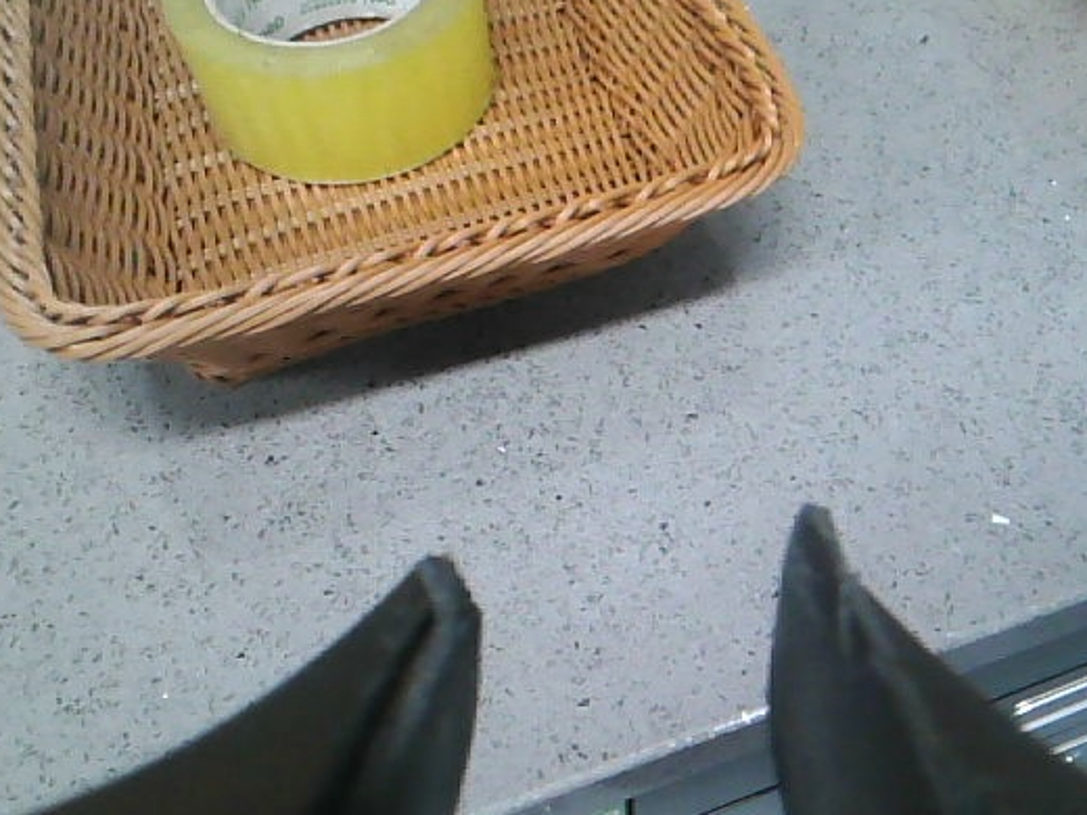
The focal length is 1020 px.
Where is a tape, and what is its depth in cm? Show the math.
Pixel: (360, 107)
Edges: (189, 63), (494, 63)
Span in pixels = 494 - 189 = 305 px
Physical span ≈ 10.6 cm
Distance from the camera = focal length * physical span / span in pixels = 1020 * 10.6 / 305 = 35.4 cm
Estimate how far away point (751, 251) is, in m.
0.381
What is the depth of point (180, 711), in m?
0.290
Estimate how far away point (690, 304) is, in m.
0.368
